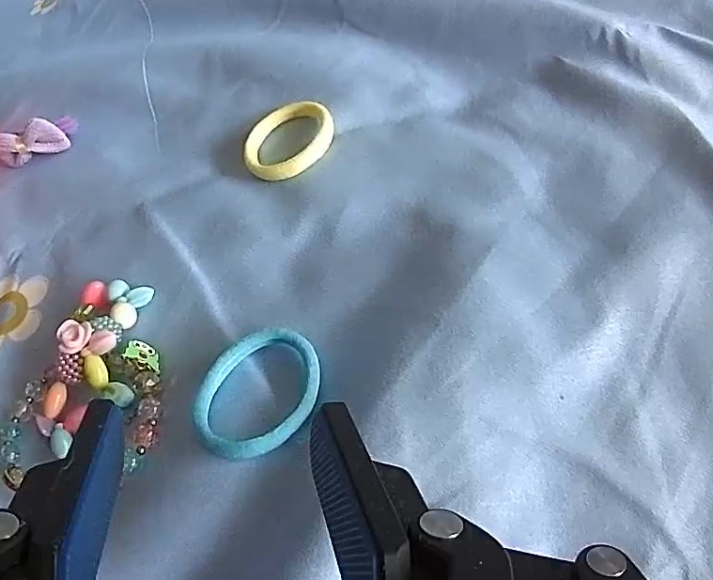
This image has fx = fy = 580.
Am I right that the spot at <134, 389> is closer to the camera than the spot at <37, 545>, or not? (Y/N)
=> N
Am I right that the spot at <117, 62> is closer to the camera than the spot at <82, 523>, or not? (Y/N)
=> N
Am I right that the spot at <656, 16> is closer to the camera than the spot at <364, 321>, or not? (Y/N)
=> N
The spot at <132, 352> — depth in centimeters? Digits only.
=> 17.9
